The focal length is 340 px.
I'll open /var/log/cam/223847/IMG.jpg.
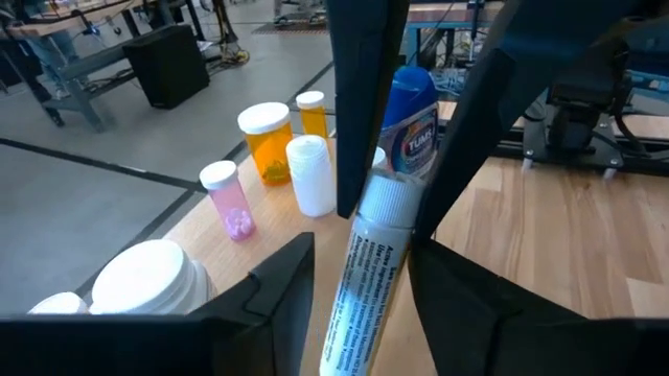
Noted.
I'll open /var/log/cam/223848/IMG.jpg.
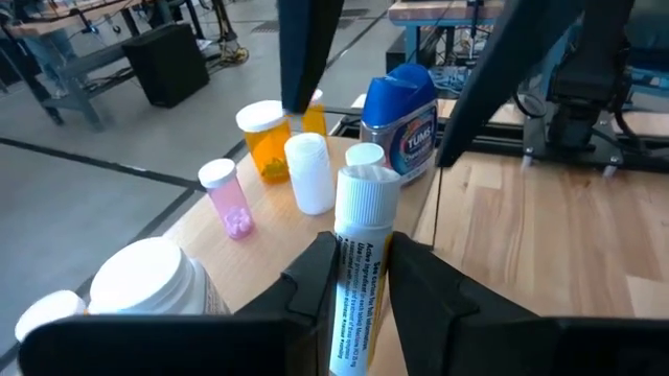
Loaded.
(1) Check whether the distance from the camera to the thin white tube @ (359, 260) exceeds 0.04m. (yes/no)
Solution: Yes.
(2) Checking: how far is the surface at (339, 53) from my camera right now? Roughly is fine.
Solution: Roughly 3.4m.
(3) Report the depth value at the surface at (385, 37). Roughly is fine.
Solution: Roughly 3.7m.
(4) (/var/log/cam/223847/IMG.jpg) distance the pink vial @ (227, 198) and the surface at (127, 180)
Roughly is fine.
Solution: Roughly 2.2m.
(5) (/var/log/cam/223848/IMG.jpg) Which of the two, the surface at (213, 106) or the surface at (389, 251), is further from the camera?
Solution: The surface at (213, 106).
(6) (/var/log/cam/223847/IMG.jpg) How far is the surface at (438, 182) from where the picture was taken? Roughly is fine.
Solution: Roughly 0.1m.
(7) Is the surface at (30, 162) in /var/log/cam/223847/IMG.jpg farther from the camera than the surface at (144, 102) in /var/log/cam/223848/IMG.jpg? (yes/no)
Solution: No.
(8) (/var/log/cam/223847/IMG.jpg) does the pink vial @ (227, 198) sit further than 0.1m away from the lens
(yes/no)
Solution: Yes.
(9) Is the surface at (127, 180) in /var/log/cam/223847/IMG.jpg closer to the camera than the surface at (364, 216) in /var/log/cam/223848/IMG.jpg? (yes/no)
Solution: No.
